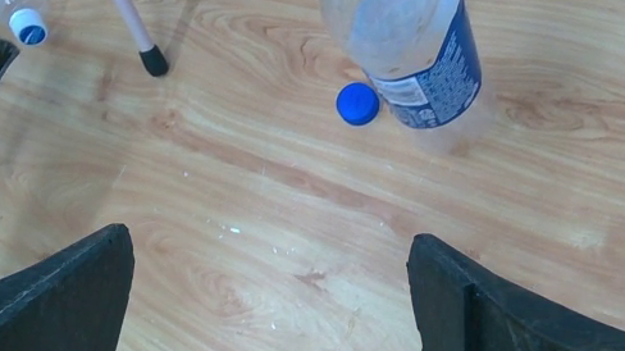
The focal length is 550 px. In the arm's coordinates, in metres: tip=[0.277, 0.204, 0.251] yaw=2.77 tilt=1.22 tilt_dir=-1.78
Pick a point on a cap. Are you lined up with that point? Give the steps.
Cap: pixel (357, 99)
Where the gripper would land if lowered straight down: (429, 300)
Gap right in the image ~ -0.037 m
Gap up in the image ~ 0.142 m
Image right, in the arm's axes = (cos(yaw), sin(yaw)) = (cos(2.77), sin(2.77)) = (-0.932, 0.363)
Image up, in the arm's axes = (-sin(yaw), cos(yaw)) = (-0.363, -0.932)
Move = gap right * image right + gap up * image up = -0.037 * (-0.932, 0.363) + 0.142 * (-0.363, -0.932) = (-0.017, -0.146) m
Goal = tip + move = (0.277, 0.204) + (-0.017, -0.146) = (0.260, 0.058) m
Distance to move = sqrt((-0.017)**2 + (-0.146)**2) = 0.147 m
Lined up (within 0.02 m)? 0.147 >= 0.02, so no
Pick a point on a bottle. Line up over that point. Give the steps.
Bottle: pixel (392, 1)
Where the gripper would land if lowered straight down: (429, 300)
Gap right in the image ~ 0.029 m (as if seen from straight overhead; perspective puts the point's pixel left of the landing spot)
Gap up in the image ~ 0.094 m
Image right, in the arm's axes = (cos(yaw), sin(yaw)) = (cos(2.77), sin(2.77)) = (-0.932, 0.363)
Image up, in the arm's axes = (-sin(yaw), cos(yaw)) = (-0.363, -0.932)
Move = gap right * image right + gap up * image up = 0.029 * (-0.932, 0.363) + 0.094 * (-0.363, -0.932) = (-0.061, -0.077) m
Goal = tip + move = (0.277, 0.204) + (-0.061, -0.077) = (0.216, 0.127) m
Distance to move = sqrt((-0.061)**2 + (-0.077)**2) = 0.098 m
Lined up before the move (within 0.02 m)? 0.098 >= 0.02, so no
